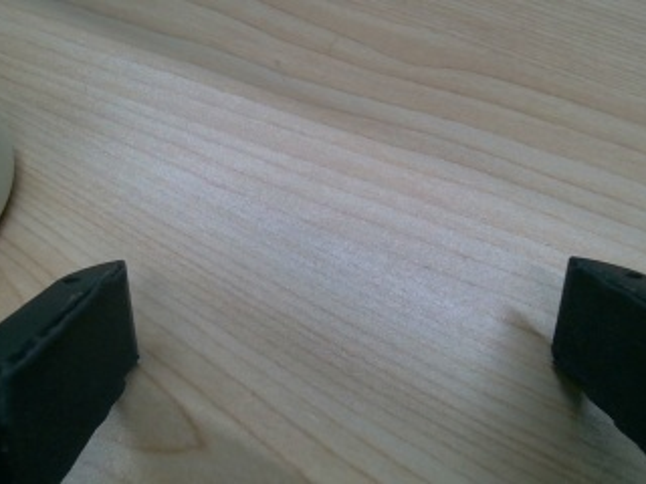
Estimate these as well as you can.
Roughly how much farther back than the wooden table located at (384, 202) is point (568, 21)? Tell me briefly. Answer "N/A" if you can't see it.
=> By about 1.4 inches.
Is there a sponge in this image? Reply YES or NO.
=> NO
